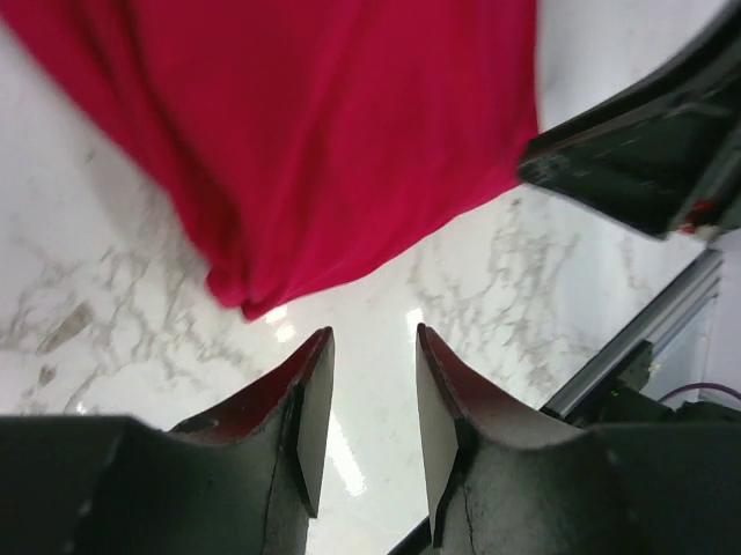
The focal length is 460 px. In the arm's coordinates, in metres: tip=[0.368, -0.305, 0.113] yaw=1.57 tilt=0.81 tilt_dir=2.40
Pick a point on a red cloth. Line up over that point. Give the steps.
Red cloth: at (315, 133)
Going straight down, the gripper lands at: (273, 276)
Gap right in the image ≈ 0.024 m
Gap up in the image ≈ 0.063 m
Image right, in the arm's axes = (cos(yaw), sin(yaw)) = (cos(1.57), sin(1.57)) = (0.001, 1.000)
Image up, in the arm's axes = (-sin(yaw), cos(yaw)) = (-1.000, 0.001)
Move = gap right × image right + gap up × image up = 0.024 × (0.001, 1.000) + 0.063 × (-1.000, 0.001) = (-0.063, 0.024) m
Target = tip + move = (0.368, -0.305) + (-0.063, 0.024) = (0.305, -0.281) m
Distance to move = √((-0.063)² + 0.024²) = 0.067 m
Lined up before the move (within 0.02 m)? 0.067 ≥ 0.02, so no
